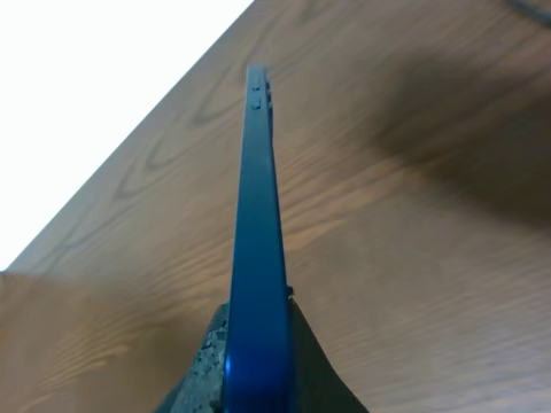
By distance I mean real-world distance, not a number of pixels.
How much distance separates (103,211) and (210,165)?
0.910 ft

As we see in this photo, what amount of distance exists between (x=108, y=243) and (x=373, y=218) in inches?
18.16

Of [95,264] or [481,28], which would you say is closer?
[481,28]

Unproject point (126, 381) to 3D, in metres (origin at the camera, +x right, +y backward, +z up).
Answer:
(-0.201, -0.489, -0.236)

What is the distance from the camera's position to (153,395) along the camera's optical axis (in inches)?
17.70

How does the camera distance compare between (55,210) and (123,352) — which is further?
(55,210)

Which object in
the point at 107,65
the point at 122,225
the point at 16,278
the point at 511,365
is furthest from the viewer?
the point at 16,278

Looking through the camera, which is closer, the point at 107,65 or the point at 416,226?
the point at 416,226

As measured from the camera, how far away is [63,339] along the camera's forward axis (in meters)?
0.631

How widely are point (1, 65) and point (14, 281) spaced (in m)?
0.600

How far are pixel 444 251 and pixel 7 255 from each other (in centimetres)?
89.1

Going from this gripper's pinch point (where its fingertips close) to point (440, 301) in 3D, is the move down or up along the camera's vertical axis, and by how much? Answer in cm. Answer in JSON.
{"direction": "down", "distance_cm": 3.5}

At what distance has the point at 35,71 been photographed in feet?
1.541

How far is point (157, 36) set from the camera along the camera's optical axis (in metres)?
0.483

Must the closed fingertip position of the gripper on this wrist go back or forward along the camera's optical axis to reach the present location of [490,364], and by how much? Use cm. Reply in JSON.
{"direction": "forward", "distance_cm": 15.6}

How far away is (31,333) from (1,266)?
205 millimetres

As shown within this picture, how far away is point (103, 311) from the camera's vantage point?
56.8 cm

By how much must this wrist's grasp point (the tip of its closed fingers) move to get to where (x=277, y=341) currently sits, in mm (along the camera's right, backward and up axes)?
(6, 25, 9)

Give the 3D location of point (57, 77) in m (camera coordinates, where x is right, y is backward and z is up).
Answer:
(-0.296, -0.485, 0.176)

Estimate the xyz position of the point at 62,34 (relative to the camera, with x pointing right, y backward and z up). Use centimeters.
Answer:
(-26.5, -44.3, 21.4)

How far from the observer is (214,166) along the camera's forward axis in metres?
0.475

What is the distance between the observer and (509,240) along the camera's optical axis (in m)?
0.261

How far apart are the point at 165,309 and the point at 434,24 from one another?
0.429 m

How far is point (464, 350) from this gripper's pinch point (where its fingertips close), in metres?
0.224

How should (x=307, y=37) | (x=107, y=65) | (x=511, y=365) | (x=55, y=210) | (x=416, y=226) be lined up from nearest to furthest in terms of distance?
1. (x=511, y=365)
2. (x=416, y=226)
3. (x=307, y=37)
4. (x=107, y=65)
5. (x=55, y=210)

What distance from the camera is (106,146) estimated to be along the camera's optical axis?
2.010 ft

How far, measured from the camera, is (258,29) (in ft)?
1.581
